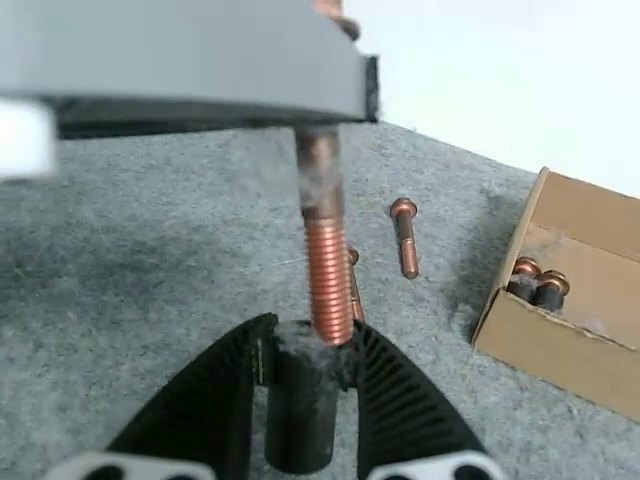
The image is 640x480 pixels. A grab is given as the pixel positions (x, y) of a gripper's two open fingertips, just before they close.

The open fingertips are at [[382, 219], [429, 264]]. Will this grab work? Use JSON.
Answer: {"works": false, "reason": "slips"}

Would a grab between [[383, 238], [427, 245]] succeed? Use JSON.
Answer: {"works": true}

